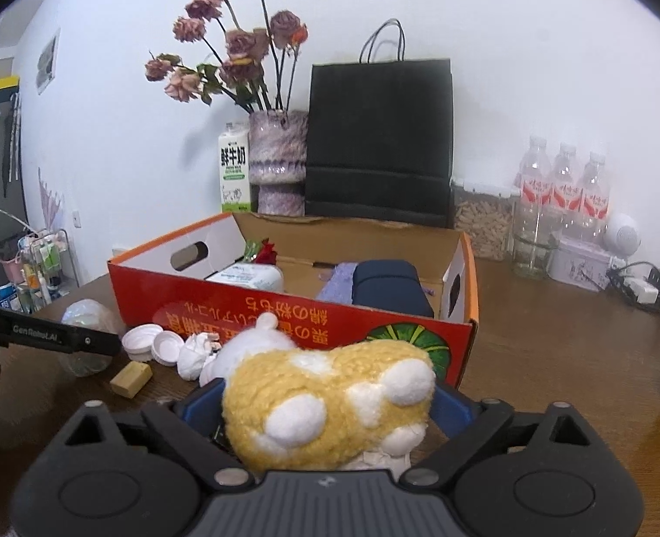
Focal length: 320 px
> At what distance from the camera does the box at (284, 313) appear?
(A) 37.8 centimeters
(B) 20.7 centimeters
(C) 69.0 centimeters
B
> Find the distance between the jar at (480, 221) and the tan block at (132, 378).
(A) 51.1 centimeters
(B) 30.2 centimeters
A
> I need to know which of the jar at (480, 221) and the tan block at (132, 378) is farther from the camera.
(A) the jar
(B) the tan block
A
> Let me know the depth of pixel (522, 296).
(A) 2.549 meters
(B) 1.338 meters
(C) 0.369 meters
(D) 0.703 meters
C
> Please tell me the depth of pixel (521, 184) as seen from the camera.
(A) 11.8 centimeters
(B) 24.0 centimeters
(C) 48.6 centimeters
C
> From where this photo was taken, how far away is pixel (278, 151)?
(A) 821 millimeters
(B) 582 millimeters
B
